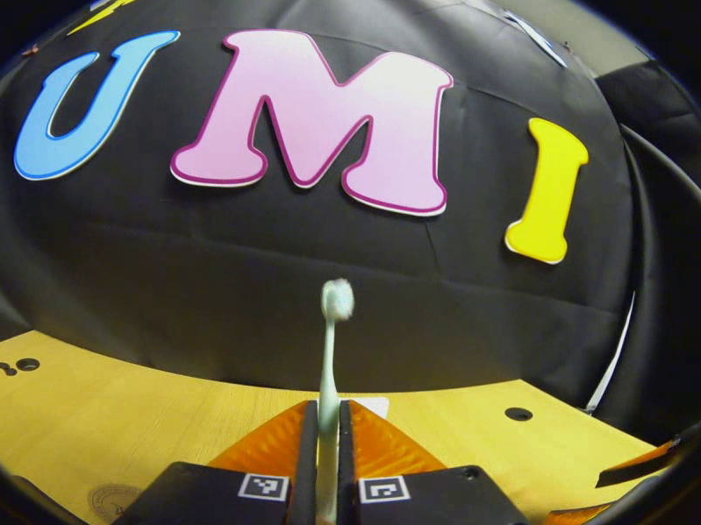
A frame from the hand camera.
So how far away from us is the point at 179,198 in this picture? Report lengths in m. 0.288
Depth of the point at 425,463 from the viewer? Report lengths in m. 0.072
Distance of the toothbrush located at 328,369 from the lens? Report lengths in m. 0.139
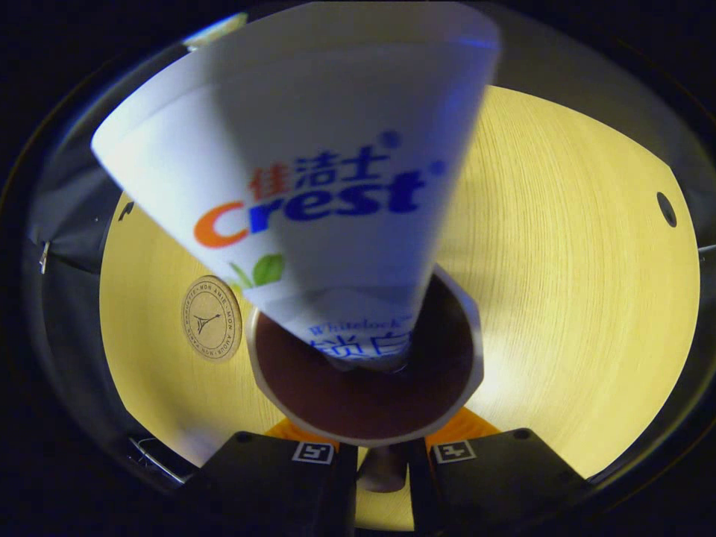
So how far away from us is the point at 299,370 in this picture? Report lengths in m. 0.092
Depth of the round cork coaster located at 211,318 from the viewer? Report lengths in m. 0.208
Distance of the point at 185,303 from the lens? Report lengths in m. 0.219
